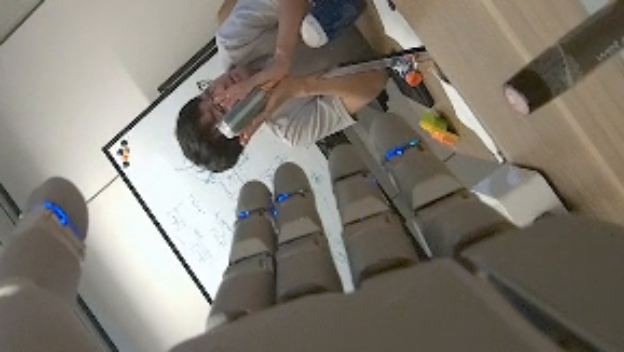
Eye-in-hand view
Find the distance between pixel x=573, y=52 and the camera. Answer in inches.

10.0 inches

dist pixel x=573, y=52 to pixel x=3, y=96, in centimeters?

257.1 centimeters

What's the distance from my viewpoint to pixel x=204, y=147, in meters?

1.213 meters

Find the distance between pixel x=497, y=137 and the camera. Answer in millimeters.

563 millimeters

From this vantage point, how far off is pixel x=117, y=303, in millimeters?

2309 millimeters

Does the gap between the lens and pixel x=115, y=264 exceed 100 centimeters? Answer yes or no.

yes

